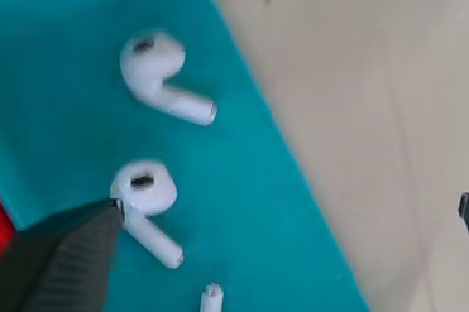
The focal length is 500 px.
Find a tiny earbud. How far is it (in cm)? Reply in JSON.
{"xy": [143, 188], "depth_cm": 16.2}
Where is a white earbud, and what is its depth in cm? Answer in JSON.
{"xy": [152, 57], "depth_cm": 16.2}
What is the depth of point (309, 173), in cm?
19.6
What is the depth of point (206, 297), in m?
0.176
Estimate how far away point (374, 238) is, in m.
0.205
